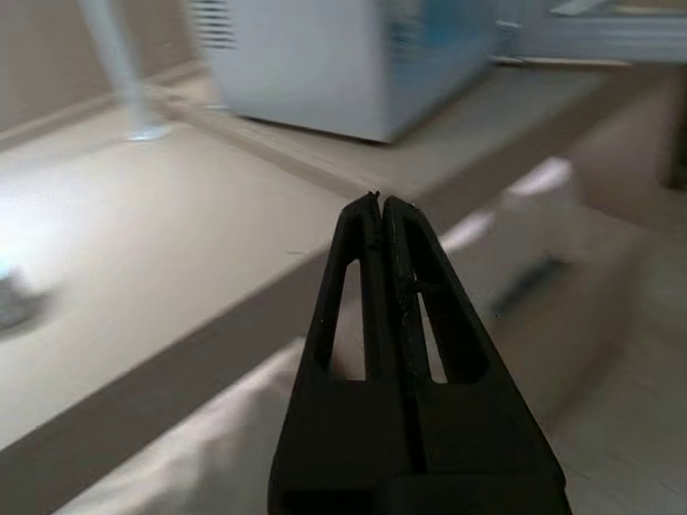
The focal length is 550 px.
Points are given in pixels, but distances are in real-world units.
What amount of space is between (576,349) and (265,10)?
1.003 m

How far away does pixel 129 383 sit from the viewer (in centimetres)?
47.8

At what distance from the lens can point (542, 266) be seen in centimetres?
116.1

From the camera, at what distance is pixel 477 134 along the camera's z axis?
30.22 inches

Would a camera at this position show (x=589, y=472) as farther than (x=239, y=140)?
Yes

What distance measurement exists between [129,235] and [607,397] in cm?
130.2

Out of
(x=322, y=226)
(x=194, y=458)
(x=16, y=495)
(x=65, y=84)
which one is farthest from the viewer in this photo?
(x=65, y=84)

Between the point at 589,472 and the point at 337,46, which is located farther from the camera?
the point at 589,472

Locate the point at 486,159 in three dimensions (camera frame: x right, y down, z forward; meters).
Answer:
(0.185, -0.127, 0.716)

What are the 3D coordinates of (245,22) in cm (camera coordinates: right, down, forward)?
(-13.9, -33.2, 77.0)

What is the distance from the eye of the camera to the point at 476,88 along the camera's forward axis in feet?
2.923

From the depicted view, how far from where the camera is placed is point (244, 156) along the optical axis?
2.593 ft

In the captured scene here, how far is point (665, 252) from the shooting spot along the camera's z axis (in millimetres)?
1876

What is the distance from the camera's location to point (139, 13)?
40.13 inches

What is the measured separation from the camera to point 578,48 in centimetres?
84.8

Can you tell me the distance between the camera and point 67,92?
39.24 inches

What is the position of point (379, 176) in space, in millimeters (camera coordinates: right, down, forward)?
(44, -101, 687)

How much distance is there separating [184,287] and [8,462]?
0.208 m

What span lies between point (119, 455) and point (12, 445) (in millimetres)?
100

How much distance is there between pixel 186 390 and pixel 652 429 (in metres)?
1.280

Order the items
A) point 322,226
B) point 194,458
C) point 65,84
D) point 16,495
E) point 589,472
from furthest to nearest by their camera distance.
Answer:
point 589,472
point 65,84
point 194,458
point 322,226
point 16,495

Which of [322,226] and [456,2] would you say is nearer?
[322,226]

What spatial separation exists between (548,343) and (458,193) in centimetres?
58.6
